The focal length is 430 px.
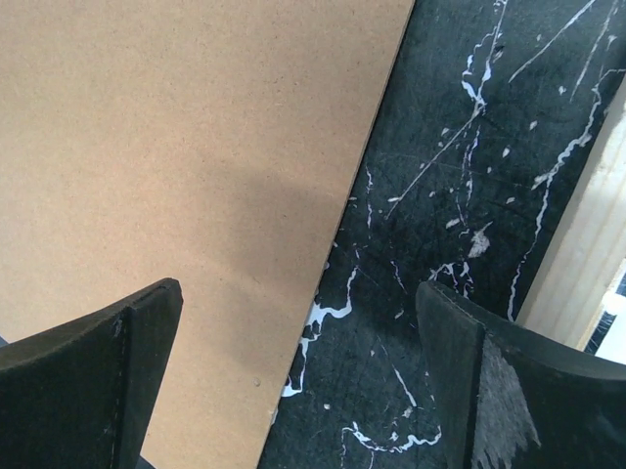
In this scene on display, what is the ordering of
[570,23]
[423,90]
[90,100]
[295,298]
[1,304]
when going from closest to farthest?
[570,23] → [423,90] → [295,298] → [90,100] → [1,304]

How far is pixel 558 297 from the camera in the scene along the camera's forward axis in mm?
131

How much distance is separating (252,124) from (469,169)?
8.4 cm

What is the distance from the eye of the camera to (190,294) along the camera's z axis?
0.210m

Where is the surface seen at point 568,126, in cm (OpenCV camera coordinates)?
(7.2, -3.1, 11.9)

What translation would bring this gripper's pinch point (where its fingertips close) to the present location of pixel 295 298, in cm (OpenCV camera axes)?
(-0.1, 0.8, 3.1)

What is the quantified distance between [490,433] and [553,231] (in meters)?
0.068

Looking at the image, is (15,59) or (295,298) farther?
(15,59)

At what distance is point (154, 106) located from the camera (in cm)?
18.9

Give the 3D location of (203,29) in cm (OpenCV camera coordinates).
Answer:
(-4.3, -8.1, 16.7)

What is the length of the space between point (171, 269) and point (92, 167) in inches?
2.68

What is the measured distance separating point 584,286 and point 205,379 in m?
0.178

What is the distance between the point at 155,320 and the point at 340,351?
0.267 ft

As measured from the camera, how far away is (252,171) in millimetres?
174

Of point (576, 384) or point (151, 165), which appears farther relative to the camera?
point (151, 165)

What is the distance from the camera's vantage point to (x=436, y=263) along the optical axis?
148 mm

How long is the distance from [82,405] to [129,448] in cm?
3.0

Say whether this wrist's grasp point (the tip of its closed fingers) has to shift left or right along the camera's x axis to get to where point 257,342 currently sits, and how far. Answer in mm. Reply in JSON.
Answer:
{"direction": "left", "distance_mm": 20}

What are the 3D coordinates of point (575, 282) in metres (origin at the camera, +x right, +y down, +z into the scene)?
(0.080, 0.015, 0.128)

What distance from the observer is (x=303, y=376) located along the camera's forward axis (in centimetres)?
19.0

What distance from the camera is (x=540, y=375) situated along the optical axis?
0.224 ft

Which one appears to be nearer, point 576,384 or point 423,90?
point 576,384

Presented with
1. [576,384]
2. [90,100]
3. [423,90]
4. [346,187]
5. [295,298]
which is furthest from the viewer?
[90,100]

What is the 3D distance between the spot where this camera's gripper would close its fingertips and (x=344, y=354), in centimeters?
4.5

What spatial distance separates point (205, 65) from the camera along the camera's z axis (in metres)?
0.171

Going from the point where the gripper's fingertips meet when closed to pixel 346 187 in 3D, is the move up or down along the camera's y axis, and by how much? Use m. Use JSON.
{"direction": "up", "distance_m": 0.037}

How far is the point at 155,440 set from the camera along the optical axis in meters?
0.259
